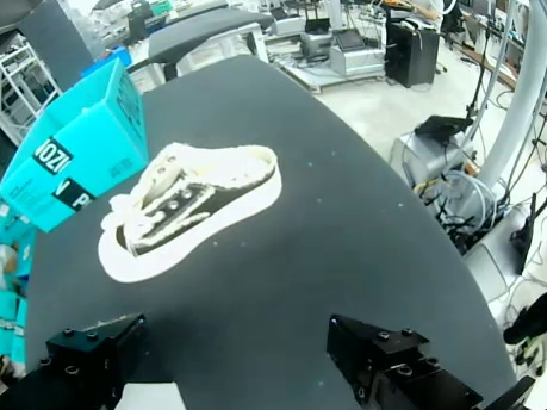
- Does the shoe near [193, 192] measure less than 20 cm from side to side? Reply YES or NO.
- YES
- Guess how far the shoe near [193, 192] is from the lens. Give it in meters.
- 0.246 m
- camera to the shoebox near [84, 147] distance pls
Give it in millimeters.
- 346 mm
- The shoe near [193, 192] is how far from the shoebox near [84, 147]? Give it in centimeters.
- 25.6 cm
